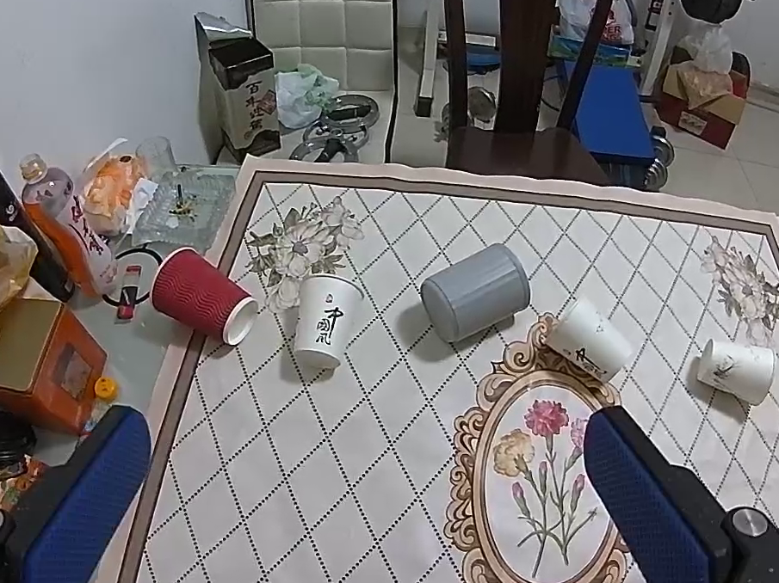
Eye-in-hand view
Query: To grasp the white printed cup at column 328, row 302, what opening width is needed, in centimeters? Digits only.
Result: 6.3
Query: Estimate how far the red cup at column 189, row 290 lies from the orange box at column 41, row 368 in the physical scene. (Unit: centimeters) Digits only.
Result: 19.1
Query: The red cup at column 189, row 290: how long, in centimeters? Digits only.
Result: 12.6
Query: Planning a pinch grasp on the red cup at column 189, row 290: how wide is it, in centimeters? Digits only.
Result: 7.1
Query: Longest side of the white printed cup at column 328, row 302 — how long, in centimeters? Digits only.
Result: 10.4
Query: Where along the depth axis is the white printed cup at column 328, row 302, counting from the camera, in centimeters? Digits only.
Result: 56.9
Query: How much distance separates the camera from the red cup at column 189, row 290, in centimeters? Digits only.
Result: 57.5
